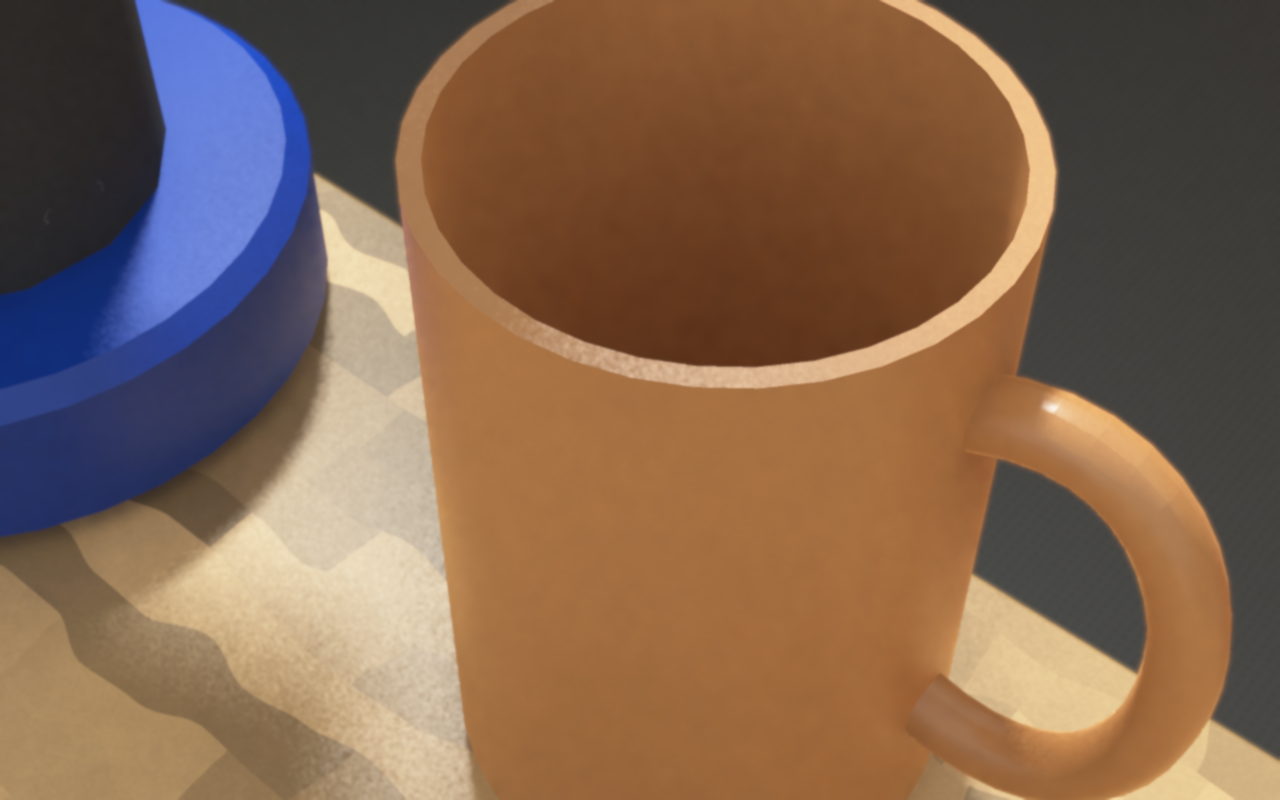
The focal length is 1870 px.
Prompt: What is the depth value of the mug at (x=766, y=498)? Roughly is fine.
Response: 21 cm.

Prompt: Depth to pixel (x=10, y=103), please. Roughly is fine.
Response: 29 cm.

Prompt: At what distance from the camera does pixel (x=917, y=323) appear? Roughly is fine.
Response: 27 cm.

Prompt: What's the depth of pixel (x=371, y=479) in this frame? Roughly is fine.
Response: 33 cm.

Prompt: When you look at this photo, can you tell me which of the two, pixel (x=792, y=343) or pixel (x=641, y=20), is positioned farther away from the camera that took it?
Response: Pixel (x=792, y=343).

Prompt: Is pixel (x=394, y=243) more than 20 cm from where the picture was taken? Write 1 for yes and 0 for no.
Response: 1

Prompt: I want to know how far pixel (x=544, y=82) is from the mug at (x=766, y=498). Roughly is fine.
Response: 7 cm.

